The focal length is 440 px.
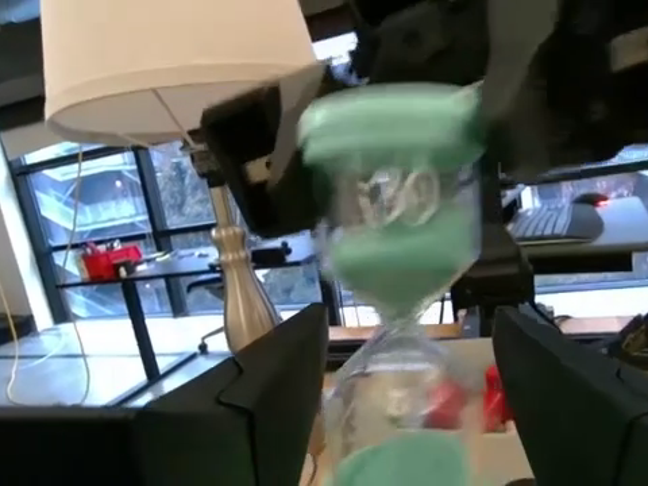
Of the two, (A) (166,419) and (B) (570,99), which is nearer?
(A) (166,419)

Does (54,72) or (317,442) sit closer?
(54,72)

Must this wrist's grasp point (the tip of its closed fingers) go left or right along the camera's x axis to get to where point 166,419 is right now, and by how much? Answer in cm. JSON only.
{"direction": "left", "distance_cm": 3.6}

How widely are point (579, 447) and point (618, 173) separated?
3.61 metres

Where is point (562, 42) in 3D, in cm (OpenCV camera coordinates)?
(7.1, -6.0, 12.3)

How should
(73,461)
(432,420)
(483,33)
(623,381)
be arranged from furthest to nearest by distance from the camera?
(483,33), (432,420), (623,381), (73,461)

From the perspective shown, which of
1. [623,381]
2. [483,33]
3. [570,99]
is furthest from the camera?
[483,33]

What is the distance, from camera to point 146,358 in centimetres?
300.1

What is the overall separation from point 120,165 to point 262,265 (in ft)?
9.11

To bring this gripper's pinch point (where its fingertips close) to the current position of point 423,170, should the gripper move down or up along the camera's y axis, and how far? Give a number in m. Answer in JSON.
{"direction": "up", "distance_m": 0.035}

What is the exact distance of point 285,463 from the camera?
0.07 metres

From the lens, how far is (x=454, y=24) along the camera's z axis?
156mm

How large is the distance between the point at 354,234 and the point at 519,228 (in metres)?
0.98

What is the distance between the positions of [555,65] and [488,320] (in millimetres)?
464

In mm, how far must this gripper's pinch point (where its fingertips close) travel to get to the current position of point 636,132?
99

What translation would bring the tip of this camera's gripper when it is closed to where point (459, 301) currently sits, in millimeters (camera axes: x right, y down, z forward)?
(154, 55, 439)

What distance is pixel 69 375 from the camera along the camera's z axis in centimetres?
329.6

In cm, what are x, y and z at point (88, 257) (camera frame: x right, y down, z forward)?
(-130.7, 8.1, 257.7)

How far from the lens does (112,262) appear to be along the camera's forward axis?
8.280ft

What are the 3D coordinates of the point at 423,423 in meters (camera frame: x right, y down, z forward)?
(0.020, 0.036, 0.085)

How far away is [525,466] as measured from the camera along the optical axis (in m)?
0.34

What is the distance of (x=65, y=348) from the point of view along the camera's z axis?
3.94 meters

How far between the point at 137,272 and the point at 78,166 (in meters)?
2.49

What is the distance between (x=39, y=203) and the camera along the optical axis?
4.64m

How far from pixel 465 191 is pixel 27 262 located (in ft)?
17.51

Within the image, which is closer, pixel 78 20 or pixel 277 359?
pixel 277 359

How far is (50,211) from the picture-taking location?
4617mm
